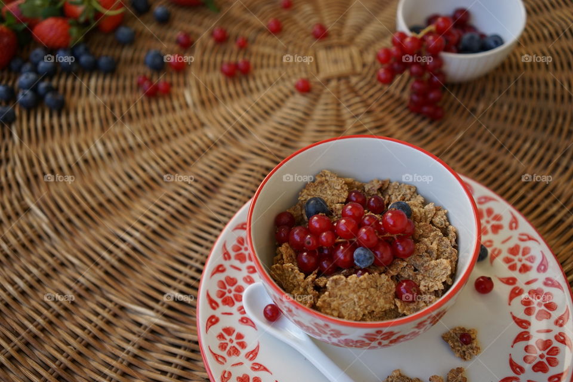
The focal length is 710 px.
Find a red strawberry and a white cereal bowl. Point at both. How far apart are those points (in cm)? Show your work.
Red strawberry: pixel (53, 32), depth: about 60.5 cm
White cereal bowl: pixel (363, 169), depth: about 45.6 cm
Offset across the image: about 27.7 cm
Depth offset = 60.5 - 45.6 = 14.9 cm
Distance = sqrt(offset across the image^2 + depth offset^2) = sqrt(27.7^2 + 14.9^2) = 31.5 cm
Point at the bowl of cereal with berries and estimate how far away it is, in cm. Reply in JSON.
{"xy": [363, 239], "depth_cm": 40.1}
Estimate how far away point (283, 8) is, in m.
0.648
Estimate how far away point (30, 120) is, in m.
0.582
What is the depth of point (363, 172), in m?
0.458
